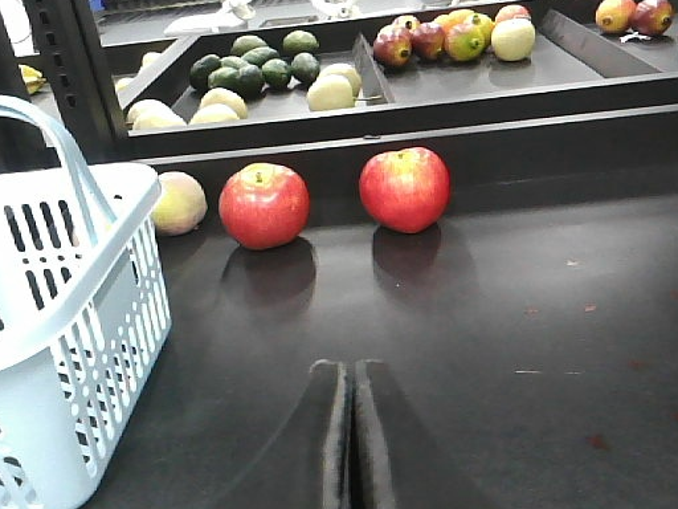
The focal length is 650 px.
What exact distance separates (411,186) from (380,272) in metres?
0.098

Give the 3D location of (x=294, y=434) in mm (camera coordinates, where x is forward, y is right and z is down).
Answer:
(90, -6, 24)

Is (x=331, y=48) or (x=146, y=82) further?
(x=331, y=48)

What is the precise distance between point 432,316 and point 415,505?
517mm

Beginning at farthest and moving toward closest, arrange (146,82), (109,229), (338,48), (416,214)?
(338,48) → (146,82) → (416,214) → (109,229)

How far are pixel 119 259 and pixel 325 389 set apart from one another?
1.321 ft

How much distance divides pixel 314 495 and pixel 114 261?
0.393 meters

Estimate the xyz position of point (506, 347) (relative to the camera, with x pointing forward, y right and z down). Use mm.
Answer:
(530, 135, 76)

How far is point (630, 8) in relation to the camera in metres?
1.351

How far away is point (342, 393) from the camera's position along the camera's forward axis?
103mm

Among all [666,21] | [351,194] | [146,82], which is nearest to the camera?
[351,194]

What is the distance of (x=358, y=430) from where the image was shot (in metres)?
0.097

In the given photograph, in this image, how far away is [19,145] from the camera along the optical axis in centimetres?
88.2

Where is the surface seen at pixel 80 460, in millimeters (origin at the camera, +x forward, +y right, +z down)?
(419, -162, 129)

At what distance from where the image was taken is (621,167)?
80.5 centimetres

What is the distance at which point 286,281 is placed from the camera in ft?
2.195

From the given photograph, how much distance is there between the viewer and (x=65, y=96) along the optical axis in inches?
32.05

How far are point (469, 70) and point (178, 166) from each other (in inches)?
27.57

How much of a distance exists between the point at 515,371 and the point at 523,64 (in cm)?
93.7

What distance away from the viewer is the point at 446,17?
1412 millimetres

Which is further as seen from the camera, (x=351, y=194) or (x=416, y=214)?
(x=351, y=194)

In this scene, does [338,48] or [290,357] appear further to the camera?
[338,48]

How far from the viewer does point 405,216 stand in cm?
69.5
